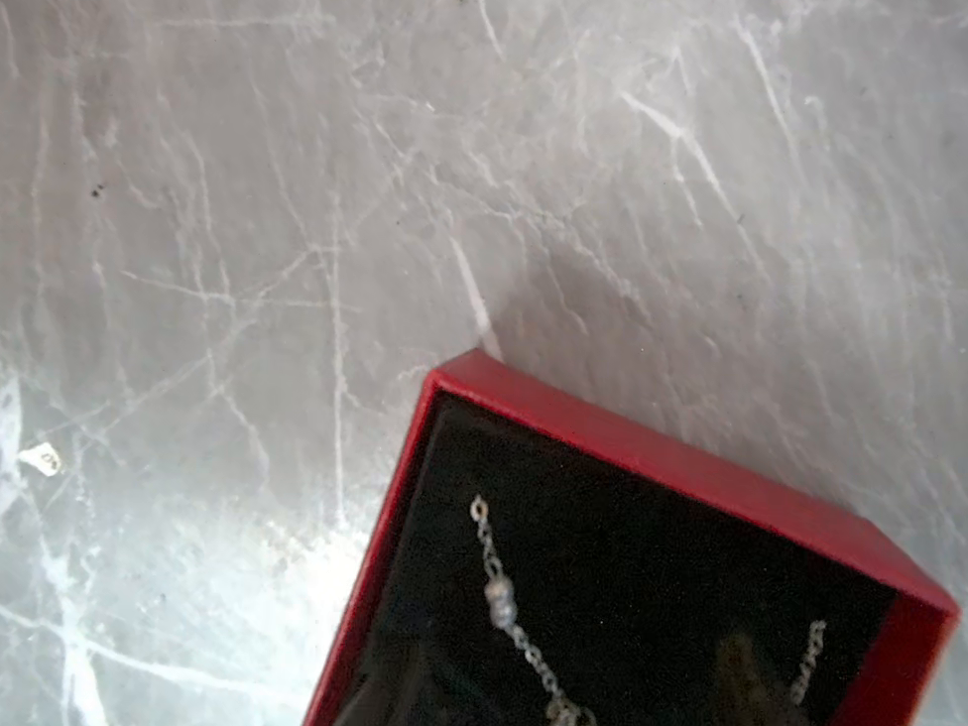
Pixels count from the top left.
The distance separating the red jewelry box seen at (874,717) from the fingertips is 47 millimeters.
